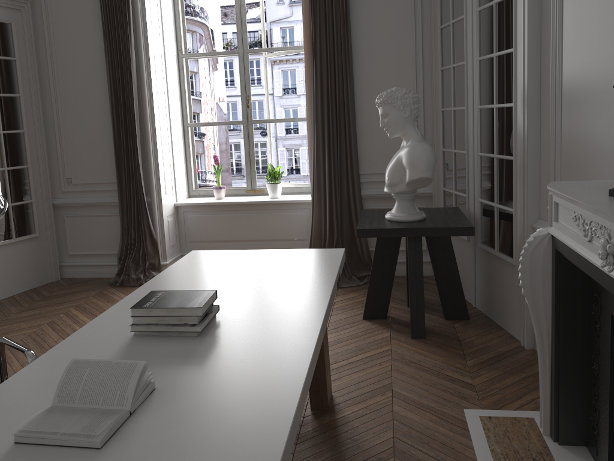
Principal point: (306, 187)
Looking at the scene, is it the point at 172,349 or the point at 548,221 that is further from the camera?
the point at 548,221

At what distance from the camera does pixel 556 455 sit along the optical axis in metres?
2.26

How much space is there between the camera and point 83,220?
5.34 metres

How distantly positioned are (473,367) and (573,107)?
156 cm

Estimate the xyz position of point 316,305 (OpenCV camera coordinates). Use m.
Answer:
(0.04, 0.46, 2.09)

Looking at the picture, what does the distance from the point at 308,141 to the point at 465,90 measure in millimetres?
1486

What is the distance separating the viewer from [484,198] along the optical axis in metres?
3.78

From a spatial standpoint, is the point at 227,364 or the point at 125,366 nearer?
the point at 125,366

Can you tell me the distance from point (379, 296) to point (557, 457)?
173 cm

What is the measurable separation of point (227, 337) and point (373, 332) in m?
2.04

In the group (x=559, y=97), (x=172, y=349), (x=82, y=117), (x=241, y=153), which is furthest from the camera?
(x=241, y=153)

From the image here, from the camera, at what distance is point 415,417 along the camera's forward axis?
261 cm

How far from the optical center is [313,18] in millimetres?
4679

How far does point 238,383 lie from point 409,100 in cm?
255

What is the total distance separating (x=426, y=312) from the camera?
3.99 m

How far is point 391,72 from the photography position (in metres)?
4.72

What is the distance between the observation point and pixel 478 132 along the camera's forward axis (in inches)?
149

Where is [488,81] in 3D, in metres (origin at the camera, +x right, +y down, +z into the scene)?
(1.23, -0.72, 3.60)

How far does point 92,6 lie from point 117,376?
14.8 ft

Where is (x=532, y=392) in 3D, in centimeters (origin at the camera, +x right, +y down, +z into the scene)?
(118, 107, 278)

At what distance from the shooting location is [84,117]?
520cm

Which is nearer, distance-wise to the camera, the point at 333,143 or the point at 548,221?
the point at 548,221

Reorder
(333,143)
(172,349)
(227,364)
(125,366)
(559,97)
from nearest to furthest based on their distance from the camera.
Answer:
(125,366)
(227,364)
(172,349)
(559,97)
(333,143)
